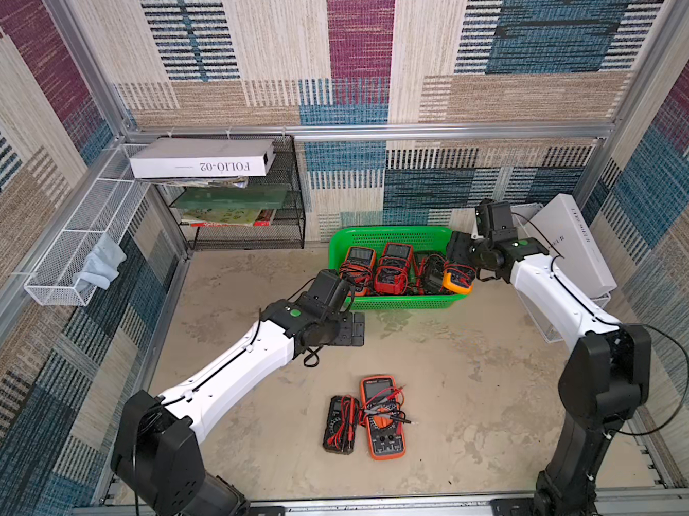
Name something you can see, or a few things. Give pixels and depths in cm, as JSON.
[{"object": "black multimeter with leads", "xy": [344, 411], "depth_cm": 85.5}, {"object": "black wire shelf rack", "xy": [267, 212], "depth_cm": 106.1}, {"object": "books on shelf", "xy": [197, 205], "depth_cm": 94.2}, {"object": "white folio box", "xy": [258, 154], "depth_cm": 80.9}]
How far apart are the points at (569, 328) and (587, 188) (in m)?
0.722
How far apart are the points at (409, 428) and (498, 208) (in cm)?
50.7
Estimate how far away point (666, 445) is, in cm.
85.7
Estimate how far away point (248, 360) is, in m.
0.512
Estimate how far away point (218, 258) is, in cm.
121.6
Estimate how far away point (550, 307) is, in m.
0.585
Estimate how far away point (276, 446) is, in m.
0.850
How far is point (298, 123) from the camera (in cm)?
96.1
